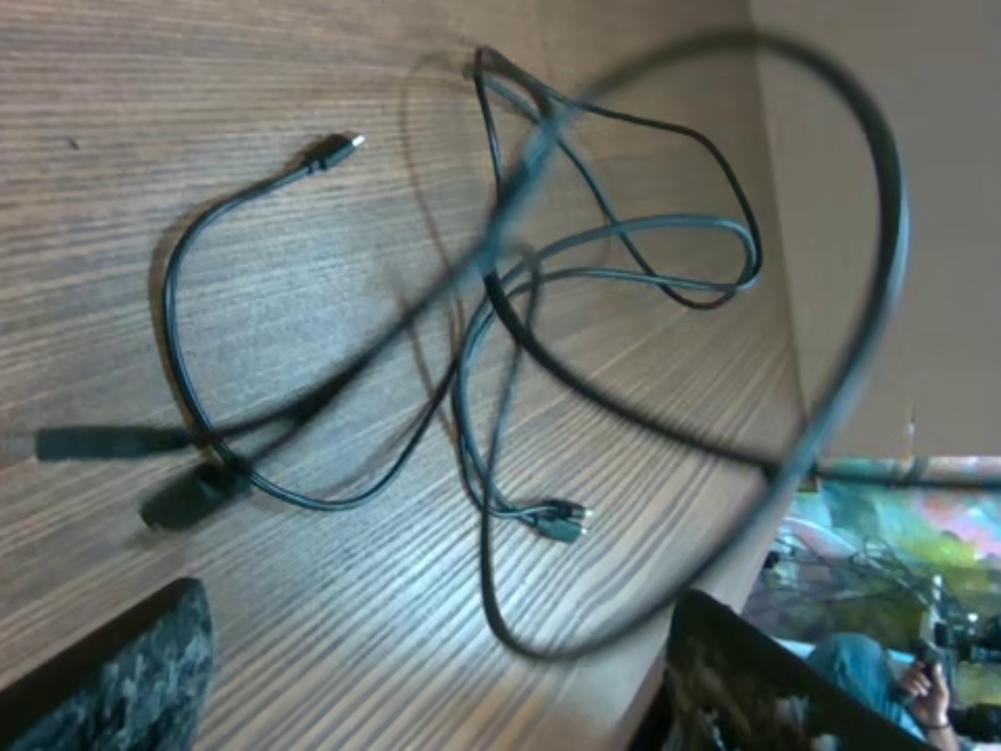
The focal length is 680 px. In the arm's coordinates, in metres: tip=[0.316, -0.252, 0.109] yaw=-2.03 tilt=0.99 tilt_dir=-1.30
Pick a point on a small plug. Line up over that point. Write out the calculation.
Small plug: pixel (326, 155)
Where the gripper would land: (87, 545)
Offset right in the picture: about 0.068 m
Offset up in the picture: about 0.132 m
Picture right, in the arm's axes = (cos(yaw), sin(yaw)) = (cos(-2.03), sin(-2.03)) = (-0.443, -0.896)
Picture up, in the arm's axes = (-sin(yaw), cos(yaw)) = (0.896, -0.443)
Move = offset right * picture right + offset up * picture up = 0.068 * (-0.443, -0.896) + 0.132 * (0.896, -0.443) = (0.088, -0.119) m
New position = tip + move = (0.316, -0.252) + (0.088, -0.119) = (0.404, -0.371) m
Distance to move = sqrt(0.088^2 + (-0.119)^2) = 0.148 m
Lined up before the move (within 0.02 m)? 0.148 >= 0.02, so no
